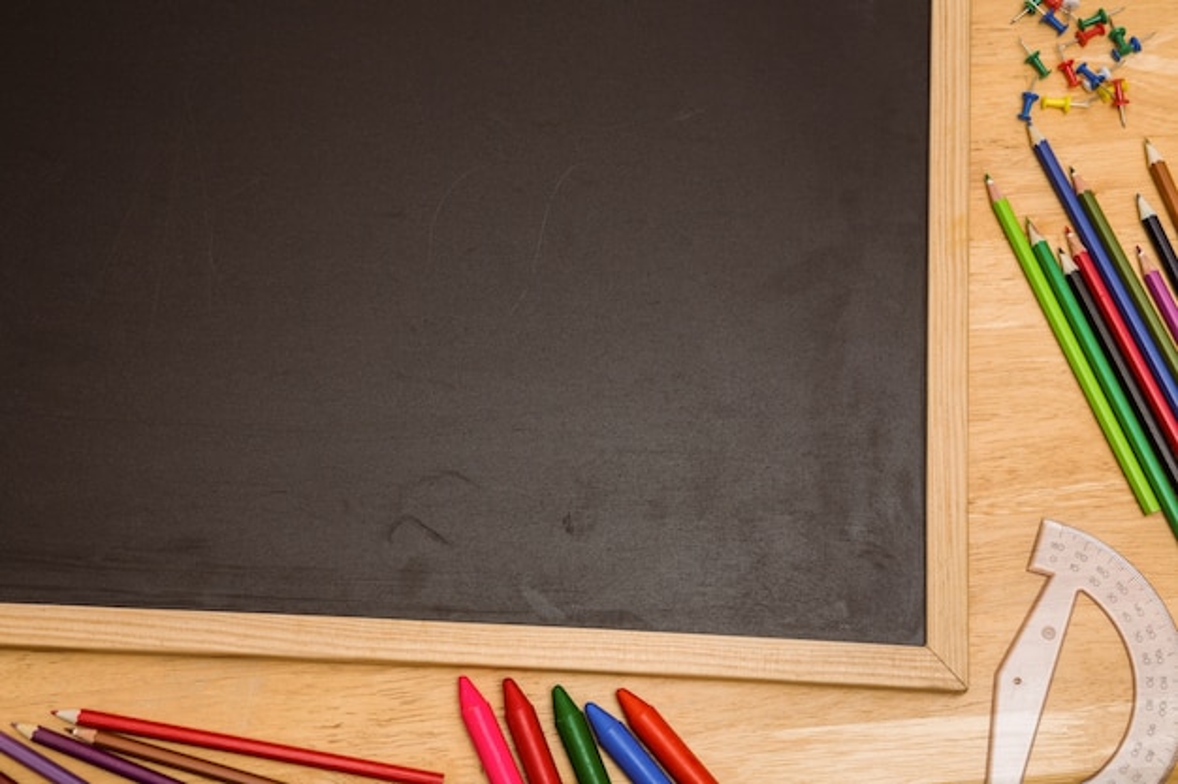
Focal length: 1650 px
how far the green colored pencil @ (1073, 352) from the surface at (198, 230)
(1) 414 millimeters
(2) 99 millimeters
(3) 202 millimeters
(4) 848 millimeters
(1) 414 millimeters

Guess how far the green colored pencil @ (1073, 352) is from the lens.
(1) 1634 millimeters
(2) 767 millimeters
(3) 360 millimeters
(2) 767 millimeters

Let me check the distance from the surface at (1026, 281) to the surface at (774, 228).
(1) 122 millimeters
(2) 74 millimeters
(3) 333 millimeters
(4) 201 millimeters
(1) 122 millimeters

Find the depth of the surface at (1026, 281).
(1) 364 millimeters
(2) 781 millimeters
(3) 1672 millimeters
(2) 781 millimeters

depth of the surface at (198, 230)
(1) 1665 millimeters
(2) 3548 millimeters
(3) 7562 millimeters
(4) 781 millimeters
(4) 781 millimeters

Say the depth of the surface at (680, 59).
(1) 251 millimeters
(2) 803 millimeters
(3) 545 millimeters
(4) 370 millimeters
(2) 803 millimeters

